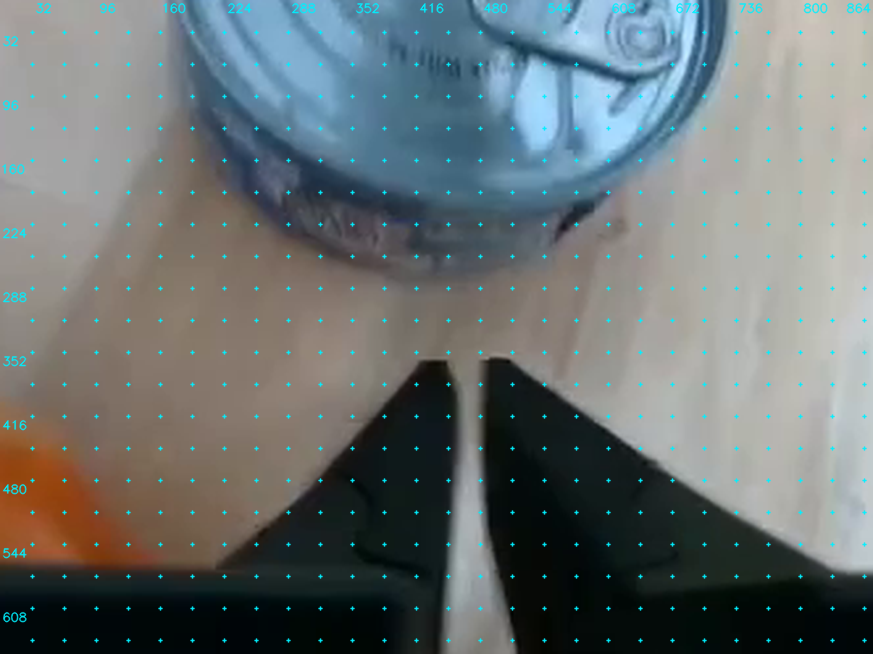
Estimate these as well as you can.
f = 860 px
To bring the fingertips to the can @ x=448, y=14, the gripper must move 0.1 in left, 1.8 in up and 0.6 in forward.
